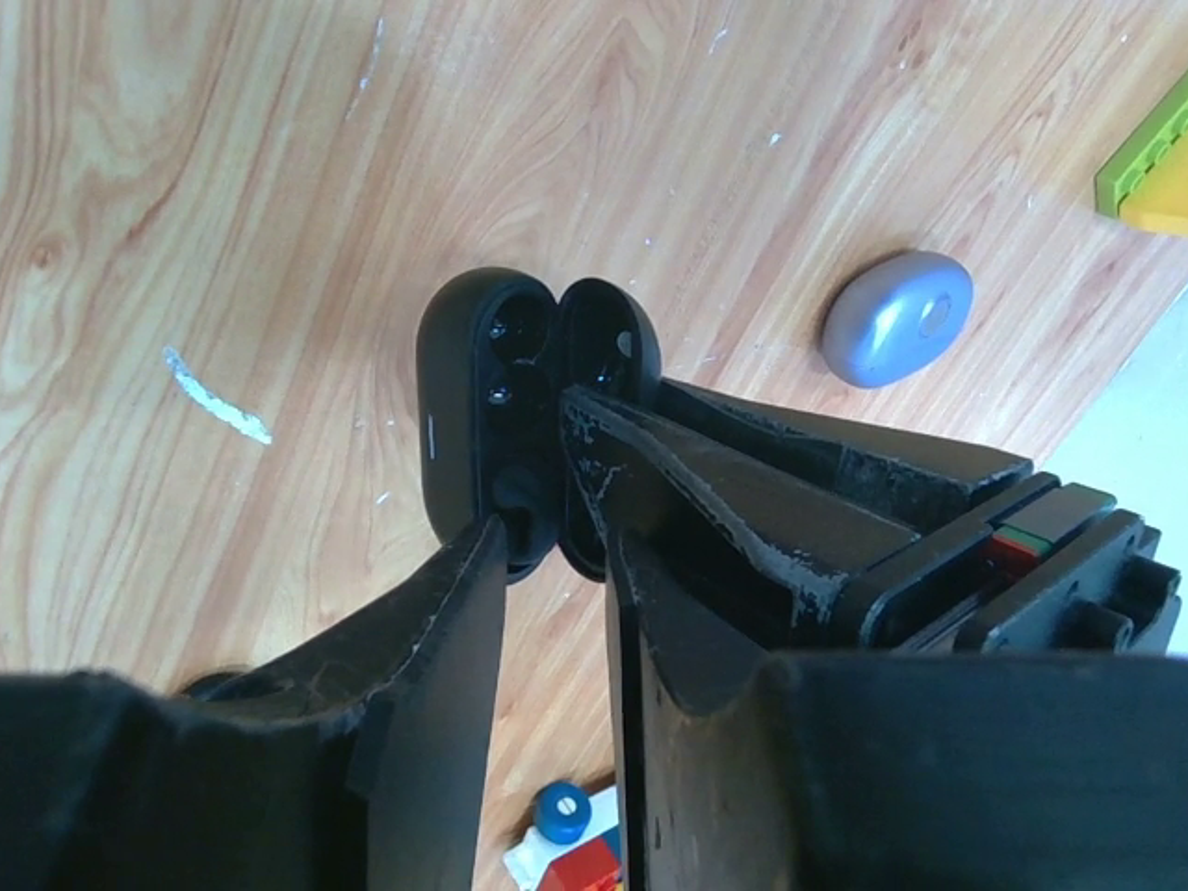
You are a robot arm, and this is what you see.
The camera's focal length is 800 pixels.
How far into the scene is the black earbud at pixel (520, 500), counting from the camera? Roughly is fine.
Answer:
16 cm.
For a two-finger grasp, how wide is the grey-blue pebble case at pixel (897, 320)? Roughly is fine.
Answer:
6 cm.
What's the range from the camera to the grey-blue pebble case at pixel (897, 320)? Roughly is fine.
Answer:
27 cm.
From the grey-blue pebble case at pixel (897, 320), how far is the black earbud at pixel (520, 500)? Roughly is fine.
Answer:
17 cm.
